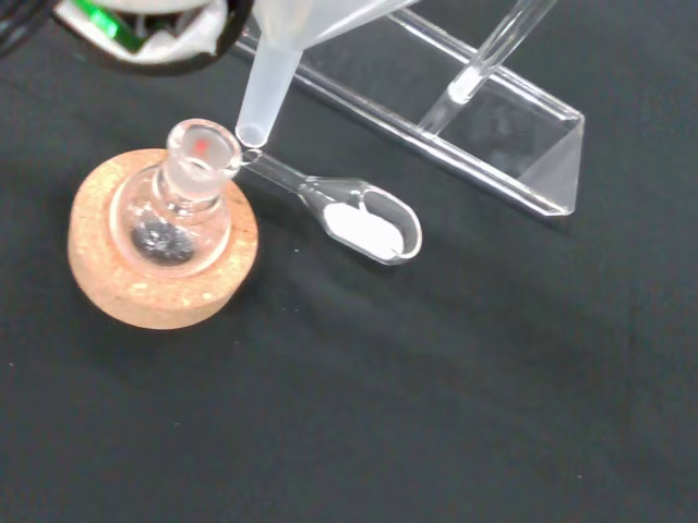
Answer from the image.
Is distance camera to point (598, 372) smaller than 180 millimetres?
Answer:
no
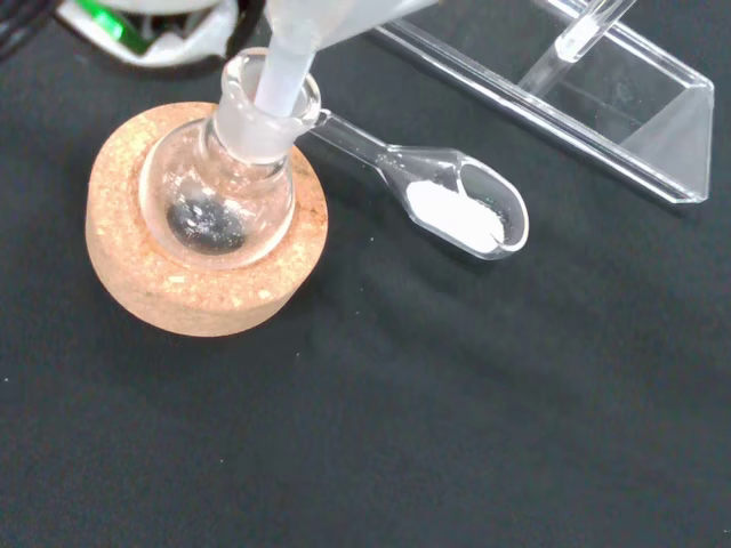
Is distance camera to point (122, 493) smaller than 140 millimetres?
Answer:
no
